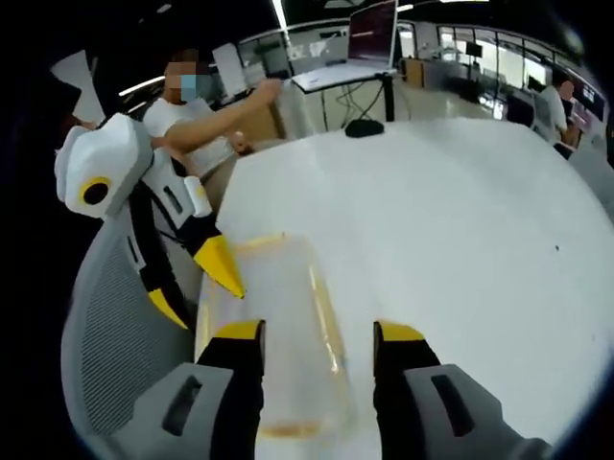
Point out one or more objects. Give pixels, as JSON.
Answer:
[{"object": "person", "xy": [206, 110]}, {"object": "chair", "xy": [106, 326]}, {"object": "container", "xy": [268, 316]}]

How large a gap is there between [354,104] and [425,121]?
15.80 inches

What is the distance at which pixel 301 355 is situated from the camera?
18.3cm

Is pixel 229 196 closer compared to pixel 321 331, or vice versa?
pixel 321 331

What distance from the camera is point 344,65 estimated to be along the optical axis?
54.8 cm

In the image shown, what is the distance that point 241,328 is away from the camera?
0.088 meters

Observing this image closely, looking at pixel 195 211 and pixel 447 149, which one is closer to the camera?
pixel 195 211

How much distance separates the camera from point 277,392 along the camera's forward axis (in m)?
0.159

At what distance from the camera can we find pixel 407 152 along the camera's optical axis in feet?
1.204

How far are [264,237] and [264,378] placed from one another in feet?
0.649

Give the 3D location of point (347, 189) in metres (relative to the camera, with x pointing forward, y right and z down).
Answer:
(0.326, 0.054, -0.072)

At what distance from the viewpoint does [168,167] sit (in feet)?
0.374

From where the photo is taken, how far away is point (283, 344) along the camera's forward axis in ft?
0.635

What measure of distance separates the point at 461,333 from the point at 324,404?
0.514ft

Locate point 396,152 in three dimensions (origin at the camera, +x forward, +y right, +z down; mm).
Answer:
(373, 169, -166)

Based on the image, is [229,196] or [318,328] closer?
[318,328]

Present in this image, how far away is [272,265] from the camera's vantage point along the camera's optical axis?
26.3cm

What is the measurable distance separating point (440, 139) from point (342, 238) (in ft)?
1.233
